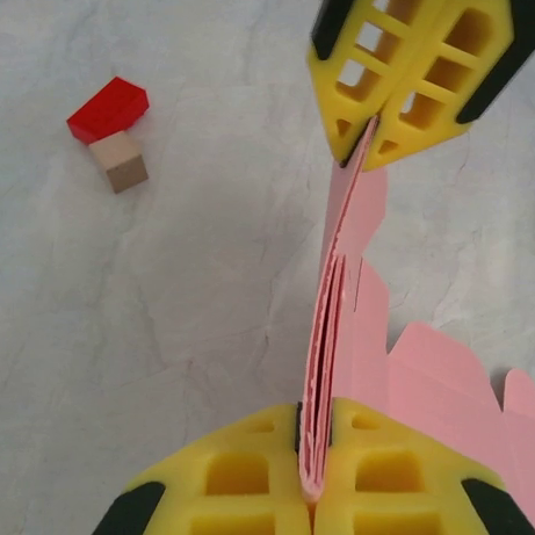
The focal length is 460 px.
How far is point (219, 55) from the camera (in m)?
0.453
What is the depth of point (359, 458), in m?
0.069
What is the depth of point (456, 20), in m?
0.119
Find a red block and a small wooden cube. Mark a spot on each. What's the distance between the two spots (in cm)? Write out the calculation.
Red block: at (118, 105), depth ≈ 37.7 cm
Small wooden cube: at (118, 154), depth ≈ 34.5 cm
Offset in the image plane ≈ 5.1 cm
Depth offset = 37.7 − 34.5 = 3.2 cm
Distance = √(offset in the image plane² + depth offset²) = √(5.1² + 3.2²) = 6.0 cm
